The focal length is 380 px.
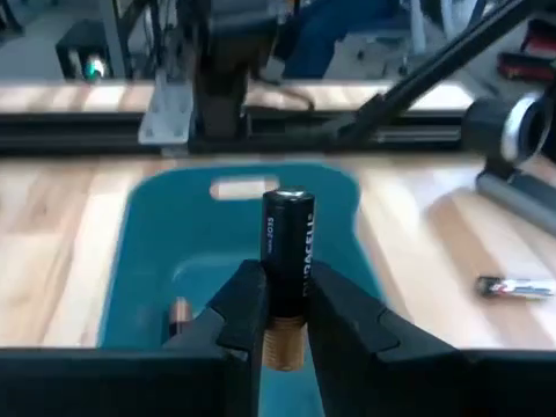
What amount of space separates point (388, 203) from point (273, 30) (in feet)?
0.636

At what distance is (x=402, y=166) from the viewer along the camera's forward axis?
43.0 cm

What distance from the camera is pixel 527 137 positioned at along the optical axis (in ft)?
1.109

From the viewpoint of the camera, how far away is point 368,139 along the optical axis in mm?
439

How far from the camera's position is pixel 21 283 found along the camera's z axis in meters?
0.268

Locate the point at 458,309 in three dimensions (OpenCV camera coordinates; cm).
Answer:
(13.1, 7.4, 28.2)

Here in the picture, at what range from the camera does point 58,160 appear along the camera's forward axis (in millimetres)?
396

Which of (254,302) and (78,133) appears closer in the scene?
(254,302)

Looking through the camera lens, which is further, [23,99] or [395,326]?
[23,99]

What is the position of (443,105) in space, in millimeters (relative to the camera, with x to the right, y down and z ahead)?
(214, -134, 506)

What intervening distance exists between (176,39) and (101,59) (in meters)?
1.908

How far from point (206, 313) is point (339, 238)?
8.55 inches

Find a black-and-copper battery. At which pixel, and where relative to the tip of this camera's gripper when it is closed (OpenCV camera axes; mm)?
[287,242], offset (0, -12, -18)

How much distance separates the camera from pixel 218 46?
31.4 centimetres

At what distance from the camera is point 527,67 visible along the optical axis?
7.522 ft

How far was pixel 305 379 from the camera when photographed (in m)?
0.229

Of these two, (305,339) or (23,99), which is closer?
(305,339)

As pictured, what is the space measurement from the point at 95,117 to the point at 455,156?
1.410 feet
